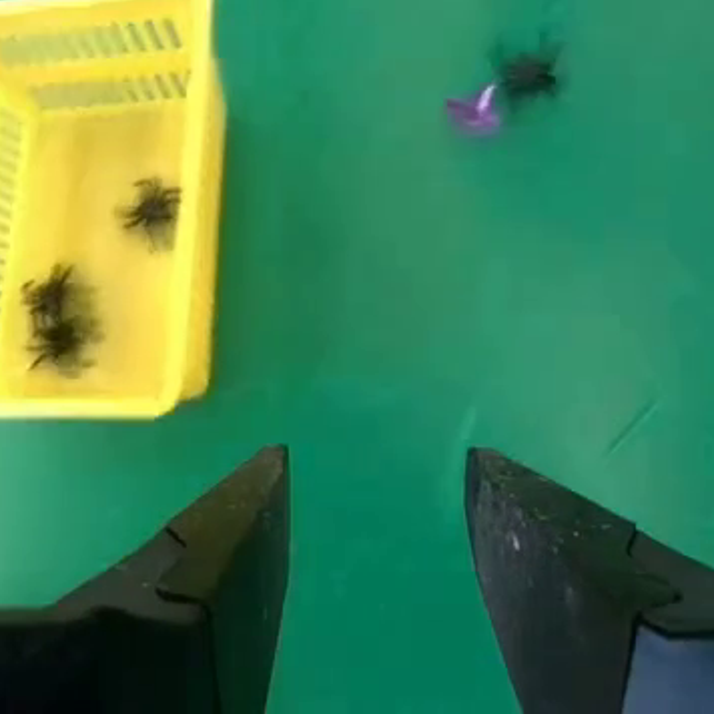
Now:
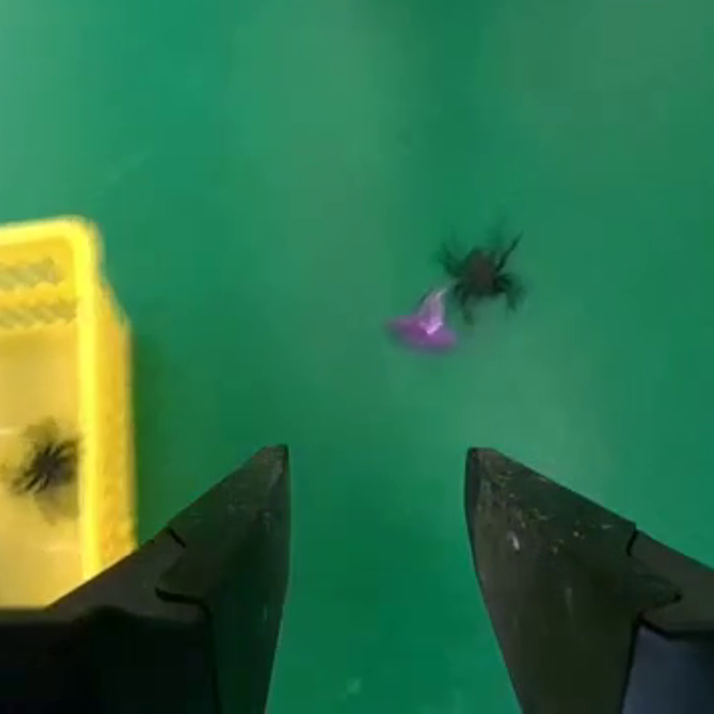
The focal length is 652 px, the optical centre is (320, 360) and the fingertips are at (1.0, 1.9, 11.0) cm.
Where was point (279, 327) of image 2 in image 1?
[350, 113]
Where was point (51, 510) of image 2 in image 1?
[150, 241]
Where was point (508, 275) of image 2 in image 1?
[551, 75]
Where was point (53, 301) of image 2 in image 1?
[171, 71]
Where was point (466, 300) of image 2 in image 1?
[512, 94]
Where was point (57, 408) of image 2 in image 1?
[162, 171]
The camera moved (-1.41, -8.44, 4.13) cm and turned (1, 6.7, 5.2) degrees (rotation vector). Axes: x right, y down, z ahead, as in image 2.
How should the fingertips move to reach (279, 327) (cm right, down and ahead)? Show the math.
Match in image 1: (350, 113)
Lens distortion: small
With the camera's turn undone = (350, 113) rotated by (-1, -6.7, -5.2) degrees = (252, 127)
Parallax in y = 127 - 327 = -200 px
Pixels from centre = 127 - 360 = -233 px
Depth = (focal length × move down - pixels from centre × move ahead) / parallax = (652 × (-8.44) - (-233) × 4.13) / (-200) = (-5502.88 - (-962.29)) / (-200) = -4540.59 / (-200) = 22.7 cm
Right of the camera = (x - centre x) × depth / focal length = (279 - 320) × 22.7 / 652 = -1.4 cm
Down from the camera = (y - centre y) × depth / focal length = (327 - 360) × 22.7 / 652 = -1.1 cm
From the fingertips = (right, down, depth) - fingertips = (-1.4, -1.1, 22.7) - (1.0, 1.9, 11.0) = (-2.4, -3.0, 11.7) cm
Would closing now pinch that exact spot? no
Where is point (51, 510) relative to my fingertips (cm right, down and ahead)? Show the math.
Match in image 1: (150, 241)
Lens distortion: small
With the camera's turn undone = (150, 241) rotated by (-1, -6.7, -5.2) degrees = (56, 268)
Parallax in y = 268 - 510 = -242 px
Pixels from centre = 268 - 360 = -92 px
Depth = (focal length × move down - pixels from centre × move ahead) / parallax = (652 × (-8.44) - (-92) × 4.13) / (-242) = (-5502.88 - (-379.96)) / (-242) = -5122.92 / (-242) = 21.2 cm
Right of the camera = (x - centre x) × depth / focal length = (51 - 320) × 21.2 / 652 = -8.7 cm
Down from the camera = (y - centre y) × depth / focal length = (510 - 360) × 21.2 / 652 = 4.9 cm
From the fingertips = (right, down, depth) - fingertips = (-8.7, 4.9, 21.2) - (1.0, 1.9, 11.0) = (-9.7, 3.0, 10.2) cm
Would closing now pinch that exact spot? no
